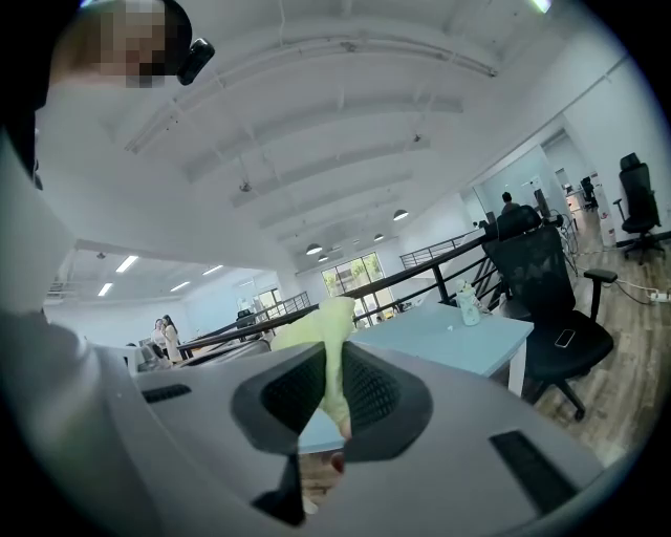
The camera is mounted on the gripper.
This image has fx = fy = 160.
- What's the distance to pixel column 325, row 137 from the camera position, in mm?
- 2773 mm.
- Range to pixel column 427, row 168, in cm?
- 431.2 cm.
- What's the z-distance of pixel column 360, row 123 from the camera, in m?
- 2.593 m.
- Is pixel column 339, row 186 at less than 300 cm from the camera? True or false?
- False.
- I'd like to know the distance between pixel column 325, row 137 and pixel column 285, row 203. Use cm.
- 238.2 cm.
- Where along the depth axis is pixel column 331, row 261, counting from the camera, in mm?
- 7512 mm.
